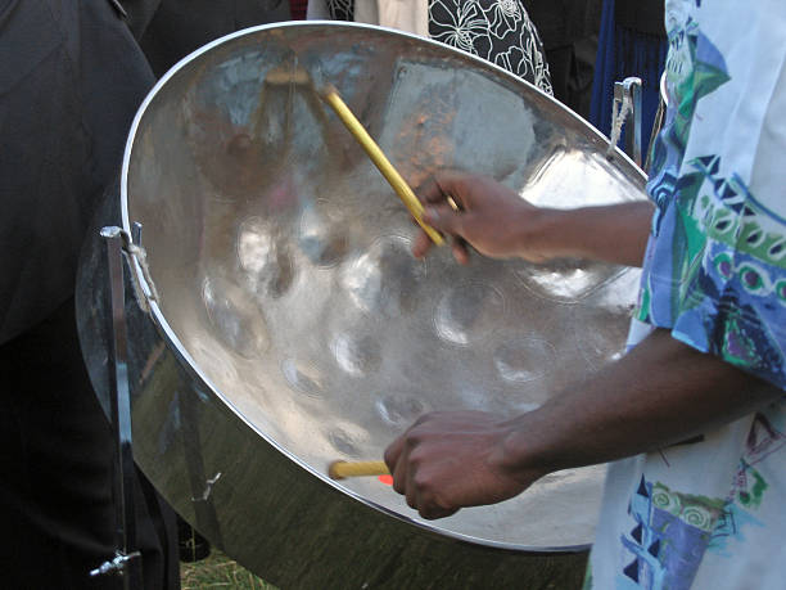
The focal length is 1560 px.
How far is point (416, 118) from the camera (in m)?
1.83
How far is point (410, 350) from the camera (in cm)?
175.5
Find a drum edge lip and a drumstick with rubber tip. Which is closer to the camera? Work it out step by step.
Drum edge lip: pixel (216, 391), depth ≈ 128.5 cm
Drumstick with rubber tip: pixel (356, 469), depth ≈ 144.6 cm
Depths: 128.5 < 144.6
Answer: drum edge lip
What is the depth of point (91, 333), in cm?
146.3
